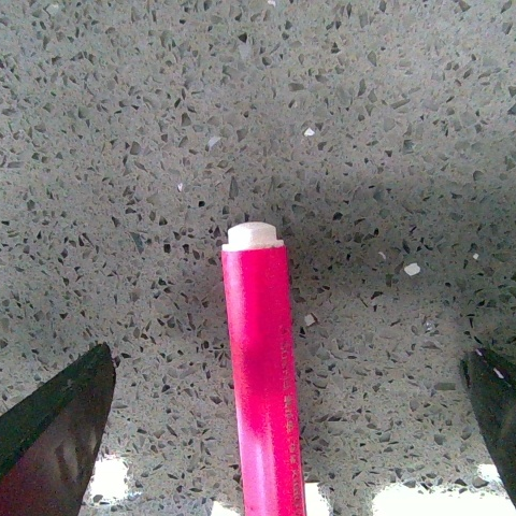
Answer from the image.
Question: Where do I need to move, side to side and up and down, to be pointing at the pink pen @ (254, 257), in centimetres? No need to be exact. Positive means left and down.
Answer: (1, -2)

